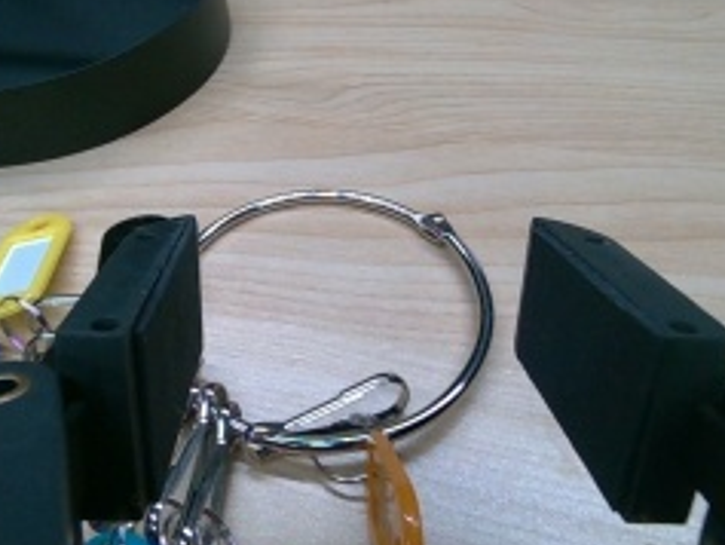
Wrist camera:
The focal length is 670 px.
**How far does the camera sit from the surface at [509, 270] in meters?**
about 0.184 metres

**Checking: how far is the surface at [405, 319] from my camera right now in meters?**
about 0.174 metres

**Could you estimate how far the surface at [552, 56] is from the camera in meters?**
about 0.253 metres

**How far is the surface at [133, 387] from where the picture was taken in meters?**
about 0.071 metres

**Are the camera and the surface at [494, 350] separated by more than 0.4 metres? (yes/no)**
no

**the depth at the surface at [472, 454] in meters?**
about 0.150 metres

